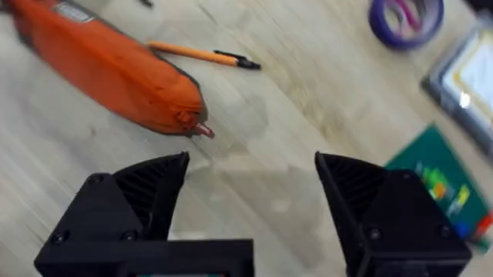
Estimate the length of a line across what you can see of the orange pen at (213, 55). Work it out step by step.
Real size ≈ 14.4 cm
Edges: (149, 42), (260, 65)
Size in the image = √((260 − 149)² + (65 − 42)²) = 113 px
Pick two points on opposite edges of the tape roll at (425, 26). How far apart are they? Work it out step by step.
Real size ≈ 9.4 cm
Edges: (370, 25), (441, 25)
Size in the image = 441 − 370 = 71 px
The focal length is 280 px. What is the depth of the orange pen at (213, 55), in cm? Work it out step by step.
Distance = focal length × real size ÷ size in the image = 280 × 14.4 ÷ 113 = 35.7 cm
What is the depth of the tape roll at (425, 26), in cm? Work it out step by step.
Distance = focal length × real size ÷ size in the image = 280 × 9.4 ÷ 71 = 37.1 cm
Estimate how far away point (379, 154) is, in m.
0.40
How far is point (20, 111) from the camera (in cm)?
33.4
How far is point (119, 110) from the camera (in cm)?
31.0
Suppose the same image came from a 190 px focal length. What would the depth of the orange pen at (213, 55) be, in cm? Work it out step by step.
Distance = focal length × real size ÷ size in the image = 190 × 14.4 ÷ 113 = 24.2 cm
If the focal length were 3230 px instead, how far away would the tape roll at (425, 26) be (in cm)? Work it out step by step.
Distance = focal length × real size ÷ size in the image = 3230 × 9.4 ÷ 71 = 427.6 cm
